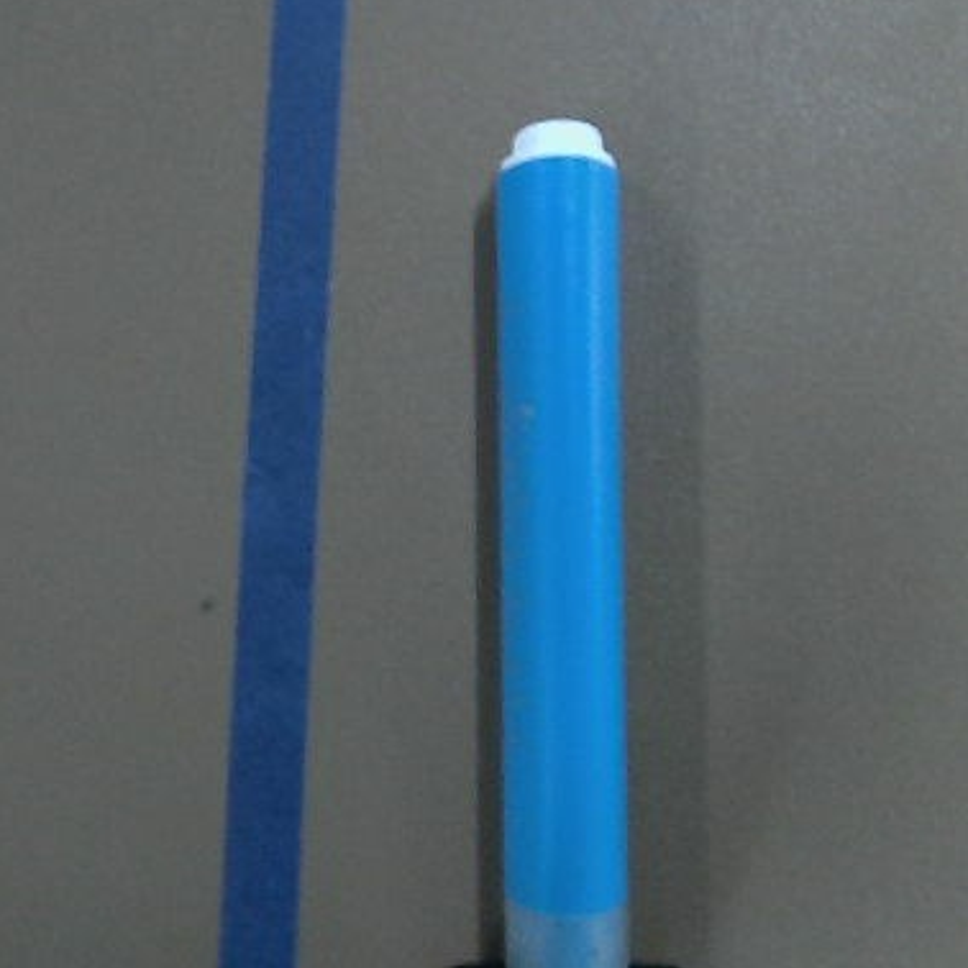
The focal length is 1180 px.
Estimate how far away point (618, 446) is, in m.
0.150
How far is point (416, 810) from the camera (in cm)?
15.6
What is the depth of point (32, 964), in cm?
15.3
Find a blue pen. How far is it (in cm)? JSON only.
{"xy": [556, 188], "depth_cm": 15.0}
